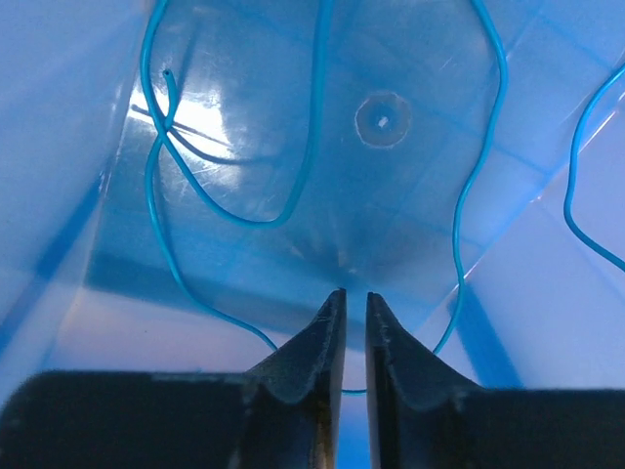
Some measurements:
Q: Say the depth of the spot at pixel (541, 163).
A: ~14.1 cm
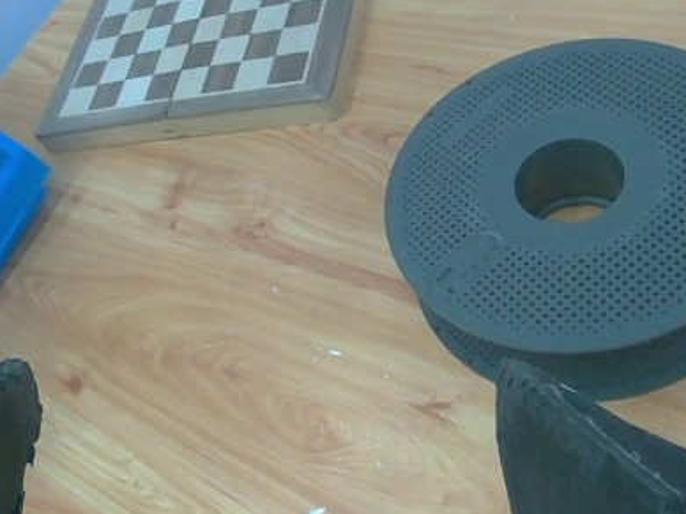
Q: Say the depth of the spot at pixel (598, 394).
A: ~40.2 cm
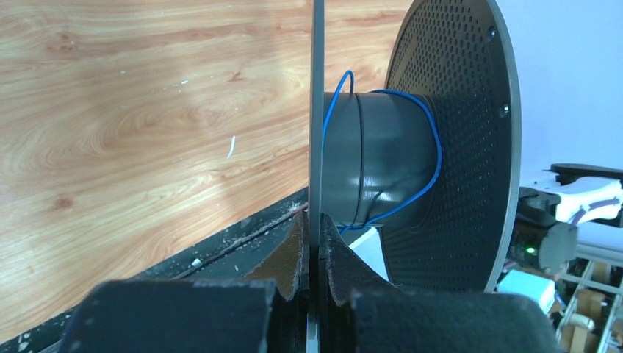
Q: Say the depth of the spot at pixel (48, 221).
A: ~33.9 cm
